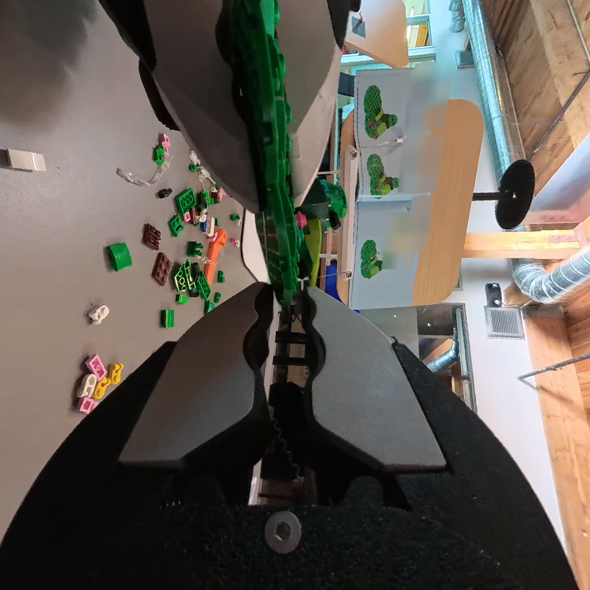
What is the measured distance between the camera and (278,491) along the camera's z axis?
3.099 metres

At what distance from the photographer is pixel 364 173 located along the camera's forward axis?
1.713 feet

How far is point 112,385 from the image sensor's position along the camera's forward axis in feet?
0.697

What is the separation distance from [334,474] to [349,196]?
0.498m

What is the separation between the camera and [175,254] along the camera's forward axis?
299 millimetres

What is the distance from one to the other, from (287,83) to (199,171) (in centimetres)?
26.0

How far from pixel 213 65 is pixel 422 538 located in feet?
0.438

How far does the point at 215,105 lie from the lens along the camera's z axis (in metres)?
0.103

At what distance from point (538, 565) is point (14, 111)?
23.7 cm

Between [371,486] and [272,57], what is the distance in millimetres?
99

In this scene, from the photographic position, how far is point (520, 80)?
5.075 m

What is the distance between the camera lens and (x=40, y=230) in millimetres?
163

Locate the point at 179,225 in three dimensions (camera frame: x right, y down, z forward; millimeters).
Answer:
(-109, -64, 299)

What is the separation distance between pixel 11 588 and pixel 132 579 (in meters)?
0.019

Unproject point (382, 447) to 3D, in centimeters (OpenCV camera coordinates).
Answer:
(1.8, 3.2, 6.4)

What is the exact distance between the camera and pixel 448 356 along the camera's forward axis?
407.5 centimetres

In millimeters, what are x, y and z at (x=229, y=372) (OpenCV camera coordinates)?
(-17, 21, 82)

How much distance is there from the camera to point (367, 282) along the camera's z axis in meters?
0.583
